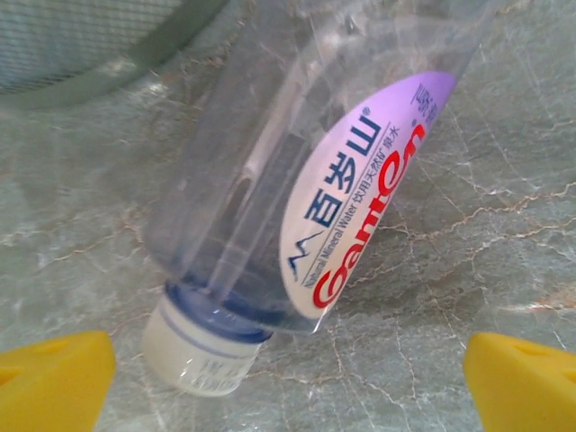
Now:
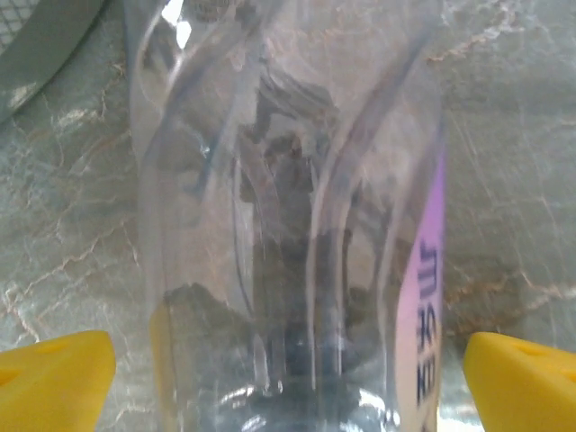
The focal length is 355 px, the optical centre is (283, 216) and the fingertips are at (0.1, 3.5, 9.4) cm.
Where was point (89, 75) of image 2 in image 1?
[217, 30]
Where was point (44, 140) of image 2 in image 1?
[175, 82]
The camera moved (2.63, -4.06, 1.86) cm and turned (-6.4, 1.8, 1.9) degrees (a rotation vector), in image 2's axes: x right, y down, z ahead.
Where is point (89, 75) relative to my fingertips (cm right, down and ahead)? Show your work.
In image 1: (217, 30)
Lens distortion: small
Corrected for the turn = (217, 30) rotated by (6.4, -1.8, -1.9) degrees = (193, -23)
Disparity in x = 193 − 89 = 104 px
Pixels from centre = 193 − 283 = -90 px
Depth = (focal length × move right − pixels from centre × move ahead) ÷ disparity = (355 × 2.63 − (-90) × 1.86) ÷ 104 = (933.65 − (-167.4)) ÷ 104 = 1101.05 ÷ 104 = 10.6 cm
Right of the camera = (x − centre x) × depth ÷ focal length = (89 − 283) × 10.6 ÷ 355 = -5.8 cm
Down from the camera = (y − centre y) × depth ÷ focal length = (75 − 216) × 10.6 ÷ 355 = -4.2 cm
From the fingertips = (right, down, depth) − fingertips = (-5.8, -4.2, 10.6) − (0.1, 3.5, 9.4) = (-5.9, -7.7, 1.2) cm
Would closing now pinch that exact spot? no
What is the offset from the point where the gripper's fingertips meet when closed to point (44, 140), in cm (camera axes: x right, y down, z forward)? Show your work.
In image 1: (175, 82)
Lens distortion: small
Corrected for the turn = (175, 82) rotated by (6.4, -1.8, -1.9) degrees = (152, 37)
Disparity in x = 152 − 44 = 108 px
Pixels from centre = 152 − 283 = -131 px
Depth = (focal length × move right − pixels from centre × move ahead) ÷ disparity = (355 × 2.63 − (-131) × 1.86) ÷ 108 = (933.65 − (-243.66)) ÷ 108 = 1177.31 ÷ 108 = 10.9 cm
Right of the camera = (x − centre x) × depth ÷ focal length = (44 − 283) × 10.9 ÷ 355 = -7.3 cm
Down from the camera = (y − centre y) × depth ÷ focal length = (140 − 216) × 10.9 ÷ 355 = -2.3 cm
From the fingertips = (right, down, depth) − fingertips = (-7.3, -2.3, 10.9) − (0.1, 3.5, 9.4) = (-7.4, -5.8, 1.5) cm
Would closing now pinch that exact spot? no
